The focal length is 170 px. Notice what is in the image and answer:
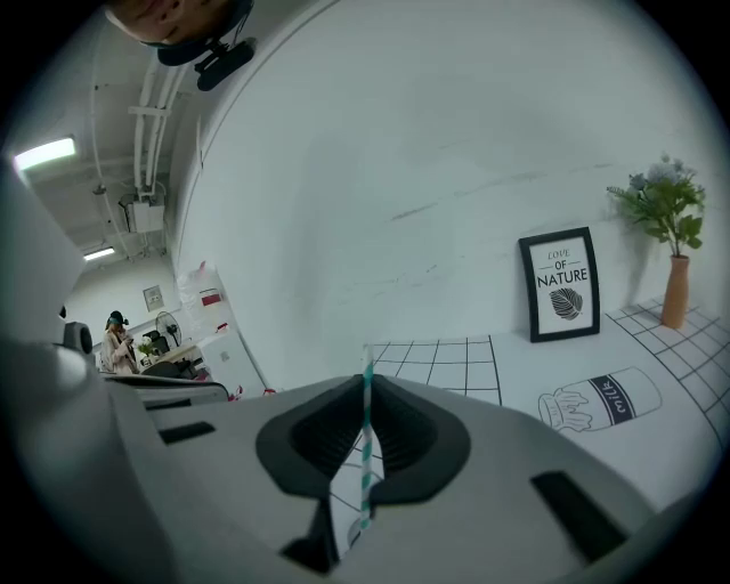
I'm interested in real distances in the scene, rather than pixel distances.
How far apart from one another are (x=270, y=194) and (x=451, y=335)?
783mm

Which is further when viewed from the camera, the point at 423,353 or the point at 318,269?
the point at 318,269

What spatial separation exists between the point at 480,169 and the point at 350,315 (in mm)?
502

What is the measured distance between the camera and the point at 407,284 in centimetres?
41.9

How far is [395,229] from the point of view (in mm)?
400

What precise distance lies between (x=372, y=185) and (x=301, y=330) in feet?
1.912

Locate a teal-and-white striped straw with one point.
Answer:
(366,451)

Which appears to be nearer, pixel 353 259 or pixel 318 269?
pixel 353 259

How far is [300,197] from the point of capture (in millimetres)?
508

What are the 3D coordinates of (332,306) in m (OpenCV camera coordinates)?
(-0.115, 0.048, 0.555)

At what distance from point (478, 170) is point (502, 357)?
0.380 metres

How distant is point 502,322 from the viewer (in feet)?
1.087

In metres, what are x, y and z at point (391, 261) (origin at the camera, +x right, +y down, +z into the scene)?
(0.060, -0.075, 0.424)

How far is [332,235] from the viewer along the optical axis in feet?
1.601

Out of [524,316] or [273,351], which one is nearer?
[524,316]

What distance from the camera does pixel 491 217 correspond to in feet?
0.972

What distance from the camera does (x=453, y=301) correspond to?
14.80 inches

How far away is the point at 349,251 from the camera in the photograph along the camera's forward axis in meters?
0.475
